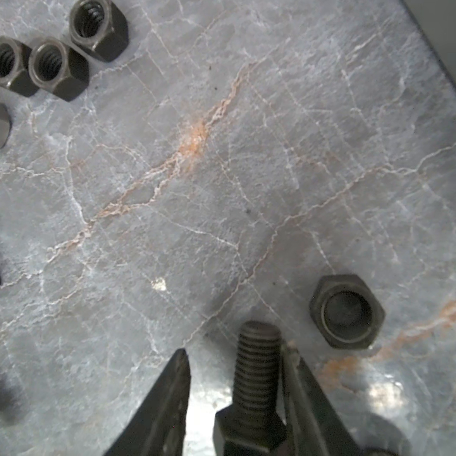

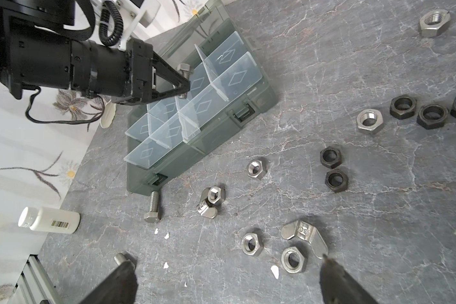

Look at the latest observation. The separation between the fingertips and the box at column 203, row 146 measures 260 millimetres.
